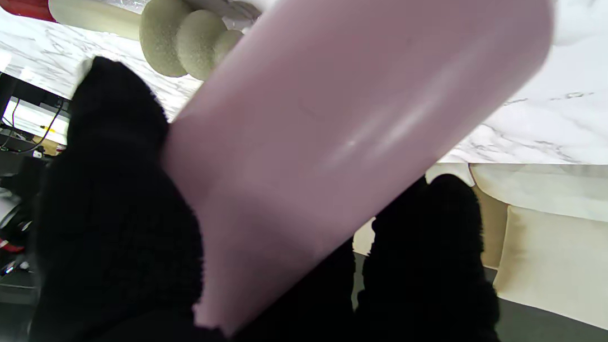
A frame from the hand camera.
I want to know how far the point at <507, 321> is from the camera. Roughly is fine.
44 centimeters
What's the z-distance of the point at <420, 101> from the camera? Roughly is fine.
8 centimeters
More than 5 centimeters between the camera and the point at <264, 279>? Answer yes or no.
yes
